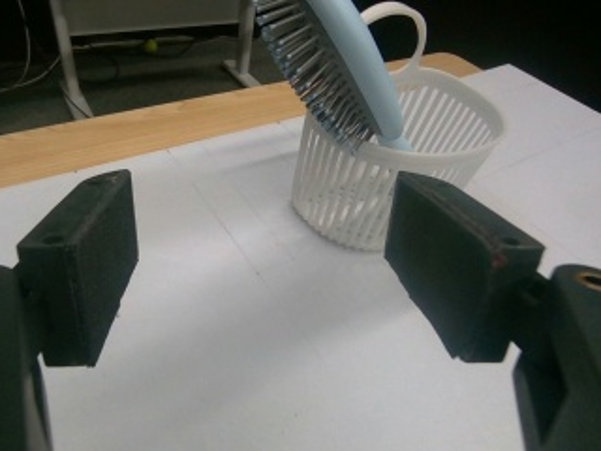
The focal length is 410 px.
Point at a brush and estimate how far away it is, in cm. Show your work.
Position in the image: (316, 32)
Endpoints: (298, 94), (378, 49)
Size in pixels = √((378 - 298)² + (94 - 49)²) = 92 px
Real size ≈ 4.1 cm
Depth = focal length · real size / size in pixels = 410 · 4.1 / 92 = 18.3 cm
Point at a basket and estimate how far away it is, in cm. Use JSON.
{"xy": [342, 185], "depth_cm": 26.5}
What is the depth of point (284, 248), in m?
0.296
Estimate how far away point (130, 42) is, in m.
1.930
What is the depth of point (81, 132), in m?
0.394
